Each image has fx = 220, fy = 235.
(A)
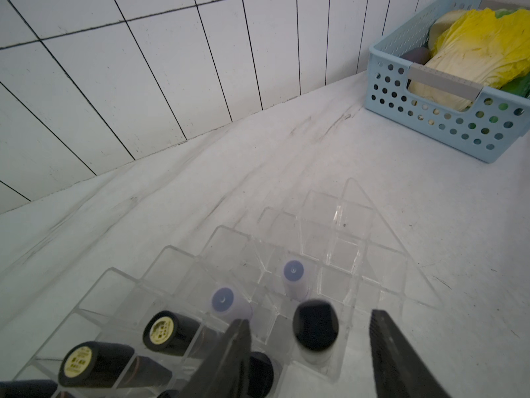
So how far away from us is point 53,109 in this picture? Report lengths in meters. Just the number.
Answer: 0.29
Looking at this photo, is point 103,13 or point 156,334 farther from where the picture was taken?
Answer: point 103,13
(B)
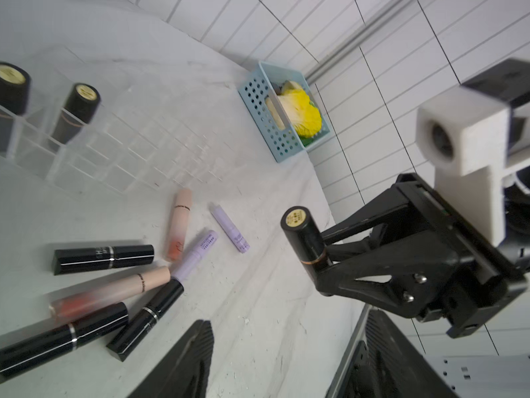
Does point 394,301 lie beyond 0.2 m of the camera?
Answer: No
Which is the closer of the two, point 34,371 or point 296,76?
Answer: point 34,371
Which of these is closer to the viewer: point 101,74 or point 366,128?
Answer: point 101,74
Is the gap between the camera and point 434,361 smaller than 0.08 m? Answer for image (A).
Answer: No
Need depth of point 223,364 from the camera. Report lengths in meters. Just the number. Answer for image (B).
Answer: 0.28
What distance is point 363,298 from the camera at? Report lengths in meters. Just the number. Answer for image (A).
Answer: 0.19
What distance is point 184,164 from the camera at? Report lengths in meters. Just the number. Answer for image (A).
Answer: 0.31
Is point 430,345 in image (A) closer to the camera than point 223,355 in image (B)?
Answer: Yes
